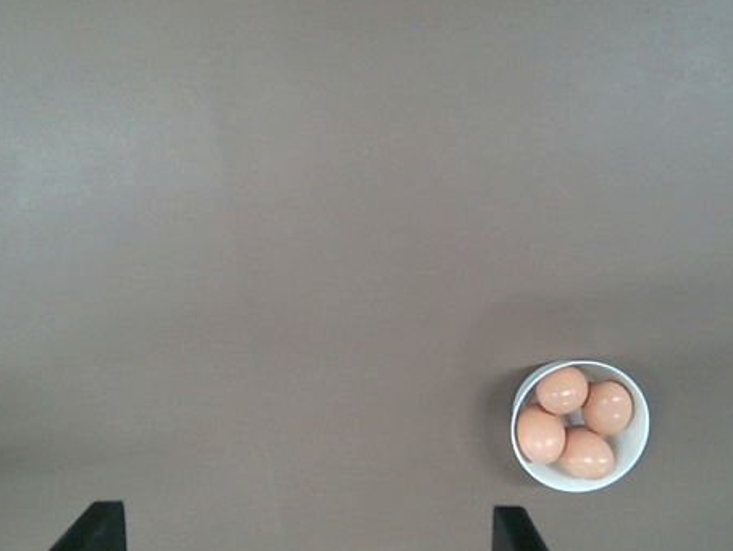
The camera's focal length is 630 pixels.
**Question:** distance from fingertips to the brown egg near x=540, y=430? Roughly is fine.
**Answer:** 406 mm

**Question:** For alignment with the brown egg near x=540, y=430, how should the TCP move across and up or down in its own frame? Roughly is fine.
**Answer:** right: 170 mm, down: 100 mm

